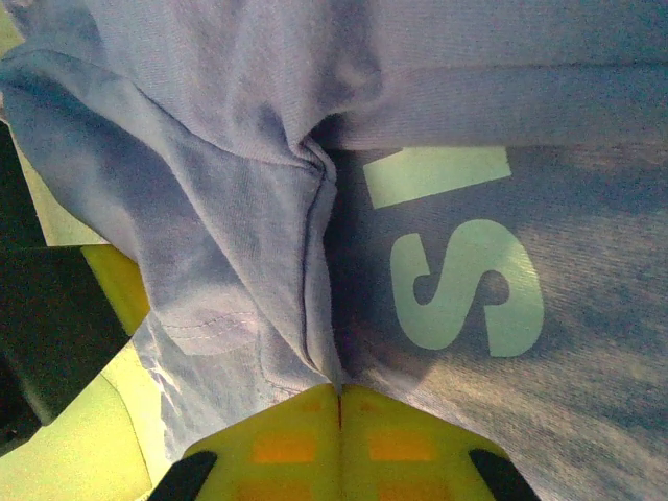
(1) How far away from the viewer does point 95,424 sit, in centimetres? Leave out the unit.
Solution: 37.4
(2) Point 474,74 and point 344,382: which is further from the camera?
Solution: point 344,382
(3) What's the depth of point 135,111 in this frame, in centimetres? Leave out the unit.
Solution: 12.0
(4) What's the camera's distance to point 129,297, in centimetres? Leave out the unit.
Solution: 14.3
